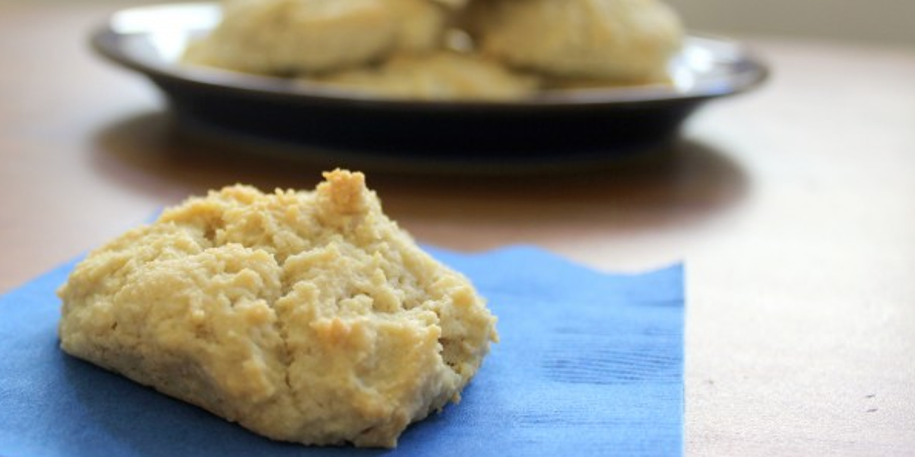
Along its longest axis, the biscuit on plate at (283, 313) measures 7 cm.
